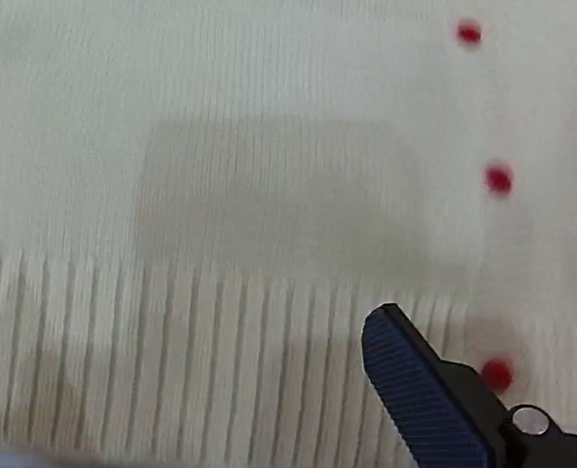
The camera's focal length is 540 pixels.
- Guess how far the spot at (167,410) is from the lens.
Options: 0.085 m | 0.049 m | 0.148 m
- 0.148 m
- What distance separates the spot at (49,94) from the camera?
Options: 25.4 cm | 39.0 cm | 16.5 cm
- 16.5 cm
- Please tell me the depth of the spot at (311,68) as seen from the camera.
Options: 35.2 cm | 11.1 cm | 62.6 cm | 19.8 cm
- 19.8 cm
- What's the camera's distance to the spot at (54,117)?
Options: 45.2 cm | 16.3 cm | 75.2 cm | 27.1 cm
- 16.3 cm
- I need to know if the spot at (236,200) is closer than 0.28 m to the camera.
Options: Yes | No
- Yes
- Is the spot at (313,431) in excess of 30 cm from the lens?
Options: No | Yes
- No
